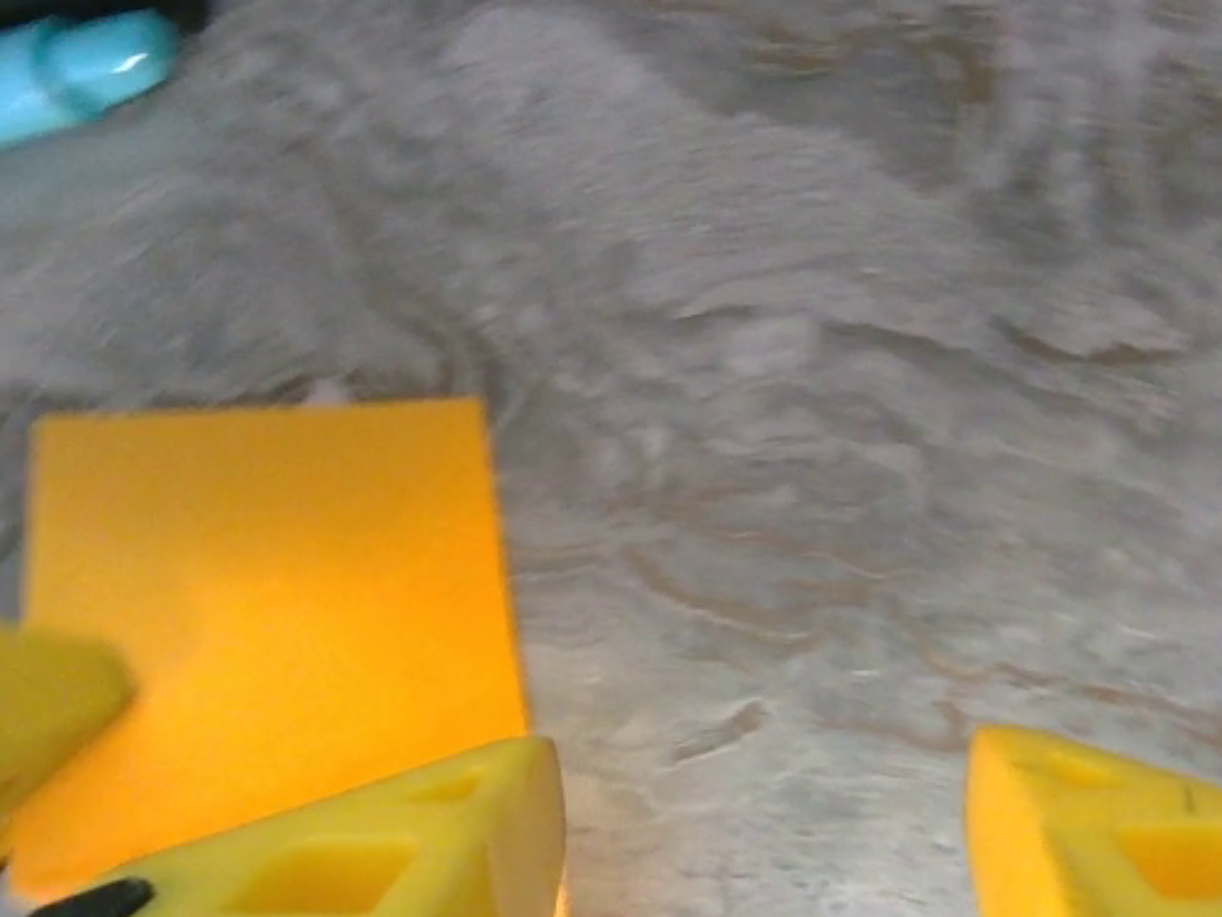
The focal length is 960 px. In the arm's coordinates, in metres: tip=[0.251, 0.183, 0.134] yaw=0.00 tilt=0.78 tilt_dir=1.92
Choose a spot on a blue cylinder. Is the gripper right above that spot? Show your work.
Blue cylinder: at (54, 74)
Where the gripper would land: (949, 728)
Error right in the image ≈ -0.269 m
Error up in the image ≈ 0.207 m
Image right, in the arm's axes = (cos(yaw), sin(yaw)) = (cos(0.00), sin(0.00)) = (1.000, 0.000)
Image up, in the arm's axes = (-sin(yaw), cos(yaw)) = (0.000, 1.000)
Move = error right * image right + error up * image up = -0.269 * (1.000, 0.000) + 0.207 * (0.000, 1.000) = (-0.269, 0.207) m
Target = tip + move = (0.251, 0.183) + (-0.269, 0.207) = (-0.018, 0.390) m
Distance to move = sqrt((-0.269)^2 + 0.207^2) = 0.339 m
Lined up (within 0.02 m)? 0.339 >= 0.02, so no
